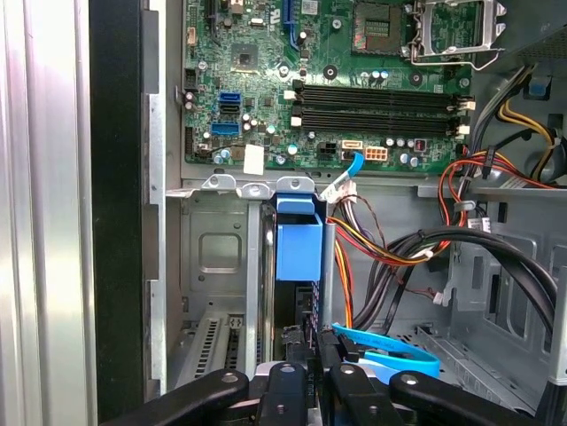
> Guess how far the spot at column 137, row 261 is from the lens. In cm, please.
14.1
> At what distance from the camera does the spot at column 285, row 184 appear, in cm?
15.8
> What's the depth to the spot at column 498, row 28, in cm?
27.8
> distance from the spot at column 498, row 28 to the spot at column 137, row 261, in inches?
12.5
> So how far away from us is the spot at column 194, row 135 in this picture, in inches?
11.5
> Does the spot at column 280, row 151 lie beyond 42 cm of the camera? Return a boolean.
False
